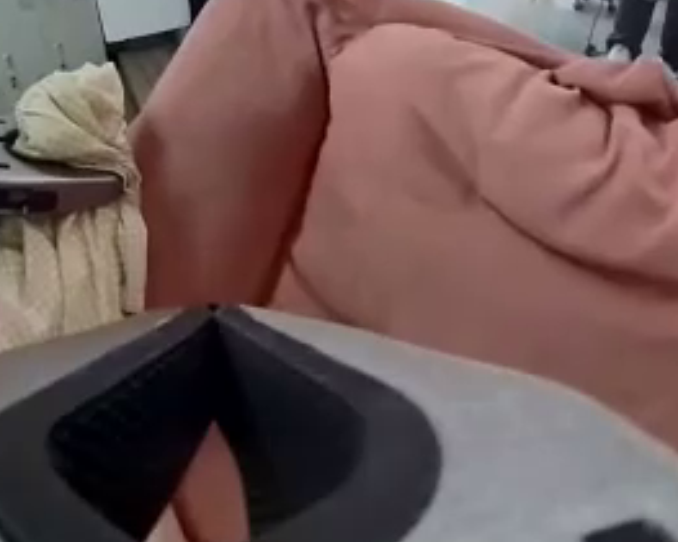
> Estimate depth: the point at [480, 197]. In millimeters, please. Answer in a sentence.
From the viewpoint of this photo, the point at [480, 197] is 230 mm away.
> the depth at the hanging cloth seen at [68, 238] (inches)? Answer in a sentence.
In this image, the depth of the hanging cloth seen at [68, 238] is roughly 9.5 in.
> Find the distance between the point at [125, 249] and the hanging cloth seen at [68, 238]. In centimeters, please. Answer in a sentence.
The point at [125, 249] and the hanging cloth seen at [68, 238] are 4.4 cm apart.
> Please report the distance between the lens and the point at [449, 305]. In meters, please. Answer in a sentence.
The z-distance from the camera to the point at [449, 305] is 0.251 m.
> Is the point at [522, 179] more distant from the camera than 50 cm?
nope
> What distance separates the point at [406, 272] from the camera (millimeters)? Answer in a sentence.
The camera is separated from the point at [406, 272] by 261 mm.
